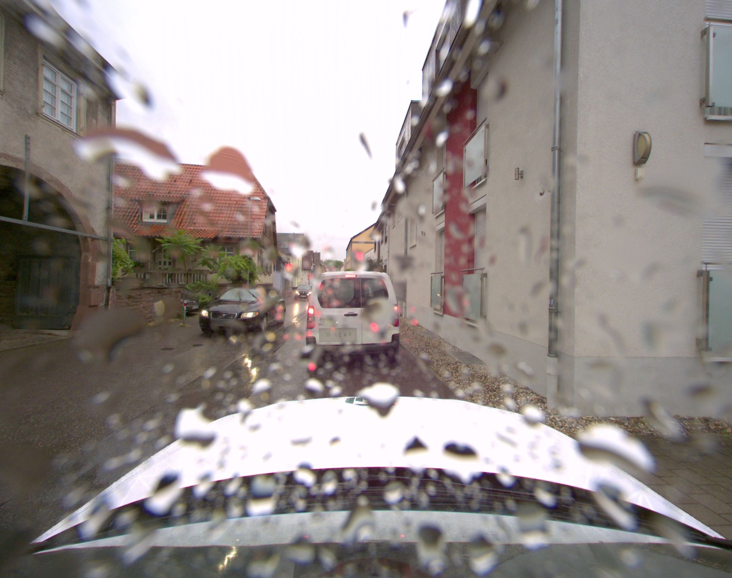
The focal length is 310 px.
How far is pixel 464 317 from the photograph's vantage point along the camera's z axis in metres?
7.04

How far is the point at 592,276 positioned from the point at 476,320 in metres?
3.08

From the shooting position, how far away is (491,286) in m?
5.70

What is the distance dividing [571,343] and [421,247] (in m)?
7.85

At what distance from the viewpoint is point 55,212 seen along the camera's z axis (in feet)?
27.0

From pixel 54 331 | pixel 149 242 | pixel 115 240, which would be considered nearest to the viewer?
pixel 54 331

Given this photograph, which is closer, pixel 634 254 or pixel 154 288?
pixel 634 254

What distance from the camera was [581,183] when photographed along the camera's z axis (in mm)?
3648

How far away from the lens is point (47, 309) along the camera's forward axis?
8215 millimetres

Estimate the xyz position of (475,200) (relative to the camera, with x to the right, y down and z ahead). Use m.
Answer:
(2.34, -1.87, 6.49)

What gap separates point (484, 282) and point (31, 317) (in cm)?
1130

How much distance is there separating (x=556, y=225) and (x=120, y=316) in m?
11.4

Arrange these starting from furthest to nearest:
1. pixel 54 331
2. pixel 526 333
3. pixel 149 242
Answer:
pixel 149 242 → pixel 54 331 → pixel 526 333

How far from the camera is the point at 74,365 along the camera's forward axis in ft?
17.6

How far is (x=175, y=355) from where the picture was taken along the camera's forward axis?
6547 millimetres

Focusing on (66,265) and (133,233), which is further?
(133,233)

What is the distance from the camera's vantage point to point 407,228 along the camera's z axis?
13866 mm

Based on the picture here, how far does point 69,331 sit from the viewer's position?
8227 millimetres

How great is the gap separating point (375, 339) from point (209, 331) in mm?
5708

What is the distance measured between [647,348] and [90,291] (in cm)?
1177

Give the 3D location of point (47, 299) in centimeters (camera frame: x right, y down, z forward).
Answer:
(-841, 26, 819)

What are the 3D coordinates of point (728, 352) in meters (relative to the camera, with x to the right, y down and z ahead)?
(4.56, 0.78, 3.88)

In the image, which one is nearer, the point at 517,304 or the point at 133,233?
the point at 517,304
